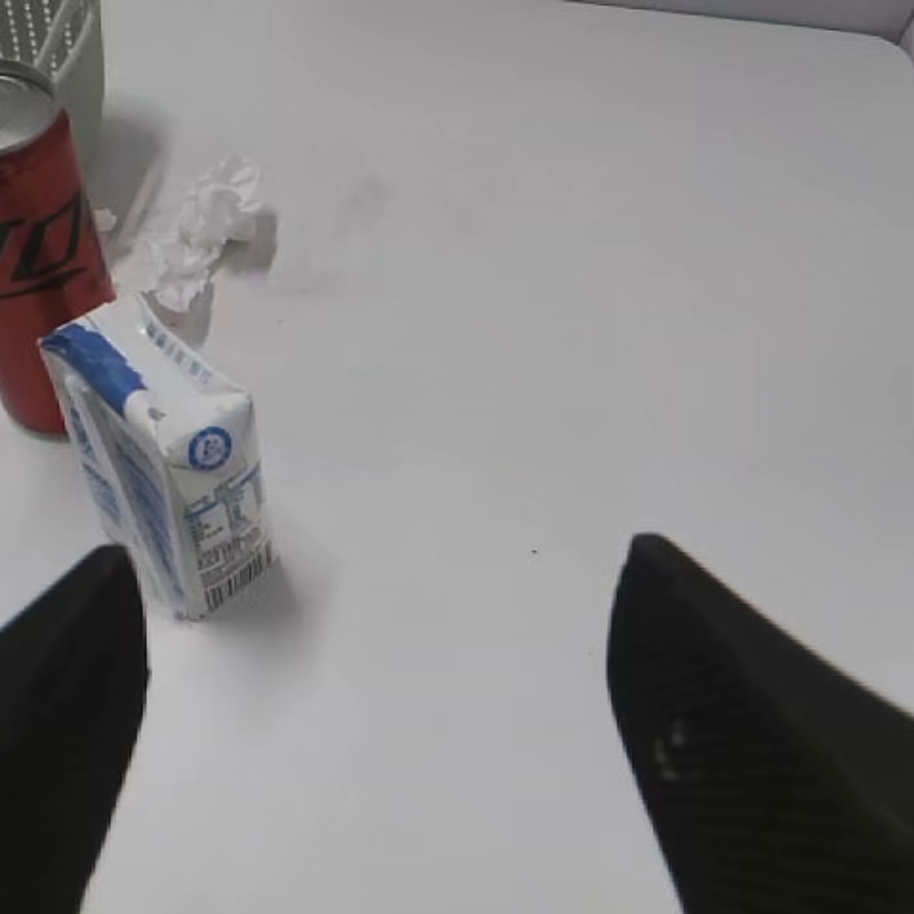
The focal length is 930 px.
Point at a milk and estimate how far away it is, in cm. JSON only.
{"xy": [164, 459], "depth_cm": 26.2}
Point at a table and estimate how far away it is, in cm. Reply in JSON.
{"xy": [581, 286], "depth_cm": 46.1}
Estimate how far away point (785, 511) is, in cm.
38.5
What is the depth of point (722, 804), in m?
0.091
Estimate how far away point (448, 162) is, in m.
0.516
